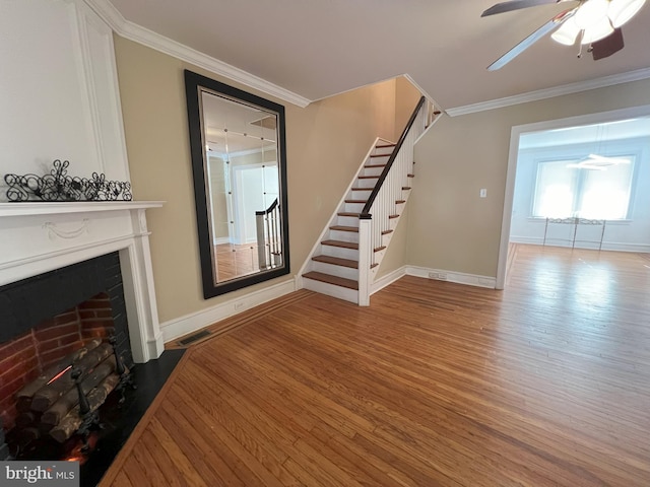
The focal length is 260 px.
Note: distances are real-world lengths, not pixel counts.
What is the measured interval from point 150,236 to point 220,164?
984 mm

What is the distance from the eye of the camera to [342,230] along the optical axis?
3938 millimetres

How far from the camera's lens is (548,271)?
4.55 meters

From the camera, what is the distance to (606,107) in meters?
2.85

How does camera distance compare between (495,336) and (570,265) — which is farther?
(570,265)

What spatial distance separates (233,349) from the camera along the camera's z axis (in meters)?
2.26

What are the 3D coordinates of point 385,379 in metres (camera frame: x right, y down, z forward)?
(0.44, 1.00, 1.87)

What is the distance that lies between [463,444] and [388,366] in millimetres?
702

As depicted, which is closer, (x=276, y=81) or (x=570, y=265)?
(x=276, y=81)

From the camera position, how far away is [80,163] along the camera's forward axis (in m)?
1.58

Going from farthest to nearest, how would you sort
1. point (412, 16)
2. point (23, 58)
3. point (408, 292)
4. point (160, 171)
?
point (408, 292) > point (160, 171) > point (412, 16) > point (23, 58)

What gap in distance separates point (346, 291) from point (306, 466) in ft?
7.00

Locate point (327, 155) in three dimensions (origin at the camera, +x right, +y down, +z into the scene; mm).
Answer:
(39, -1340, 3891)

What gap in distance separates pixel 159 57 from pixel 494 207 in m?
4.18

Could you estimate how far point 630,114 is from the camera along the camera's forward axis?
2.77 meters

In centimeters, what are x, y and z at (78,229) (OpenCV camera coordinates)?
(-140, -8, 145)

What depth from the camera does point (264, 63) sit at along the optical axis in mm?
2420

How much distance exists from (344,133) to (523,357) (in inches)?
145

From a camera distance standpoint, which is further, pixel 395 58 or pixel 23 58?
pixel 395 58

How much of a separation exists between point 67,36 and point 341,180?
3.26 meters

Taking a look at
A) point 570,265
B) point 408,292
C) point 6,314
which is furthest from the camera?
point 570,265

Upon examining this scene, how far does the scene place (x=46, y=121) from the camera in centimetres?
138

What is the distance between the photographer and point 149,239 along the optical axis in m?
2.15
